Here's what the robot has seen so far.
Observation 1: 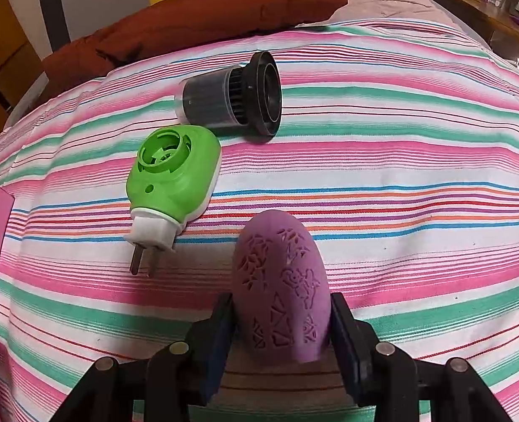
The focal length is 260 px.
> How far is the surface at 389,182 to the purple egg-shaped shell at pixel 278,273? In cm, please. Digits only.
9.7
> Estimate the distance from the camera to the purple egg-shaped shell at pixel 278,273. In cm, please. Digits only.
10.5
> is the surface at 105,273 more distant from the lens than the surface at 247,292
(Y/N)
Y
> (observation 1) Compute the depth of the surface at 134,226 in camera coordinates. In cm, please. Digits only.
12.8
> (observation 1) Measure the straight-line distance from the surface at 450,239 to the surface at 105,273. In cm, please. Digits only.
21.6
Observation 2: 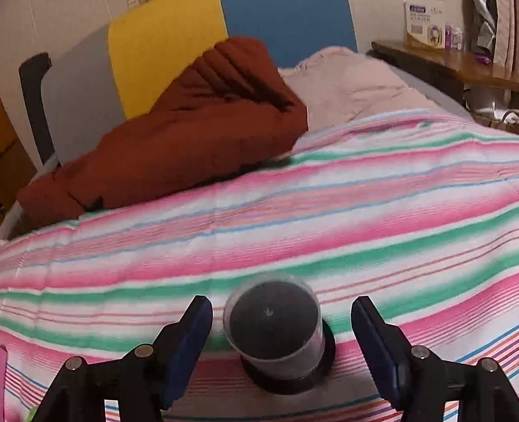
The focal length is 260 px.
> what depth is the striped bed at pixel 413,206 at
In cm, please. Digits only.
19.9
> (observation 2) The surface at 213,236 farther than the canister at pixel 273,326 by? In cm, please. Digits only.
11.8
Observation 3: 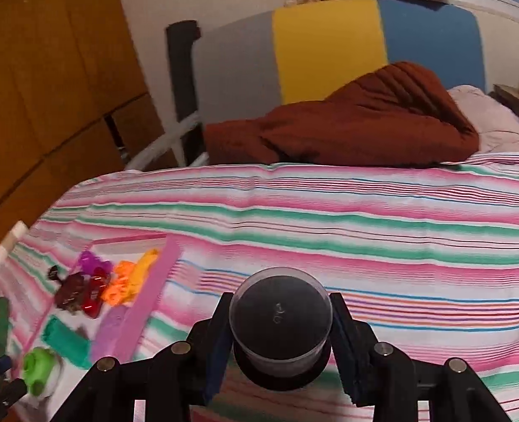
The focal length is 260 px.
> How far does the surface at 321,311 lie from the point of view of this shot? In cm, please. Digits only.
9.3
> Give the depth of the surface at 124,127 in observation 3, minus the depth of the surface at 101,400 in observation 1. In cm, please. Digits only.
113.7
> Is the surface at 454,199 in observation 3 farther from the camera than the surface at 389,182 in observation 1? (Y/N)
Y
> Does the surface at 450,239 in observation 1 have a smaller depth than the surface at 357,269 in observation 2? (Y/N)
Y
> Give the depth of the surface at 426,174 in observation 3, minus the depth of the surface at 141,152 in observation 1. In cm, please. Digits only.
18.0
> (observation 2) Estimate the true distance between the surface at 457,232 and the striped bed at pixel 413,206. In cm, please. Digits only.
4.8
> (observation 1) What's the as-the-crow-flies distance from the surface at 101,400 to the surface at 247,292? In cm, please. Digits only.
7.3
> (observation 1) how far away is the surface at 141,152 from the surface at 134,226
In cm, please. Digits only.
4.1
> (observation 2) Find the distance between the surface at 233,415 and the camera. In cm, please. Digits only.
11.7
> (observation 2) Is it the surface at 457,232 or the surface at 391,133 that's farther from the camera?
surface at 391,133
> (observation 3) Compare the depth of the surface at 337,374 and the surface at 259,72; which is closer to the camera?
surface at 337,374
